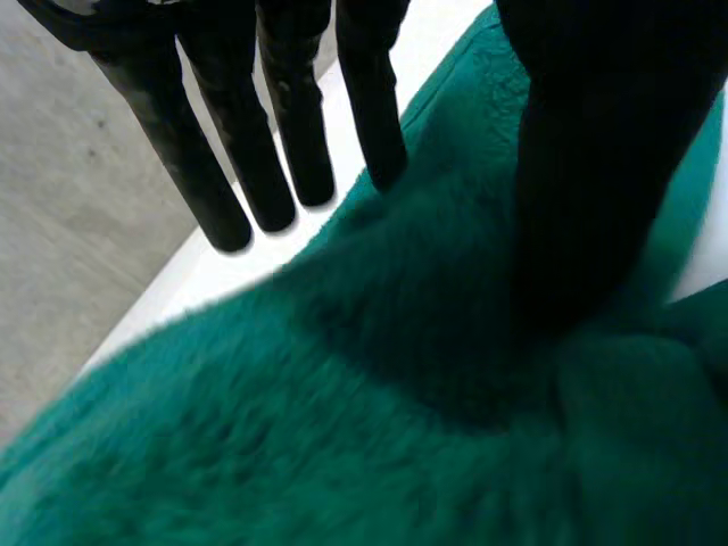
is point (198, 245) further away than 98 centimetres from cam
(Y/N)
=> N.
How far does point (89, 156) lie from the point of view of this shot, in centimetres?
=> Roughly 54.4 centimetres from the viewpoint.
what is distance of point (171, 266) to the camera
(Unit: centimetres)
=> Roughly 57.1 centimetres from the viewpoint.
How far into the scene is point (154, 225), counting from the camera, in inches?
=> I'd say 23.2 inches.
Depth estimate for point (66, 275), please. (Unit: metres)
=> 0.530 metres, roughly.
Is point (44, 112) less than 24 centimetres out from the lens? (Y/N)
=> N.
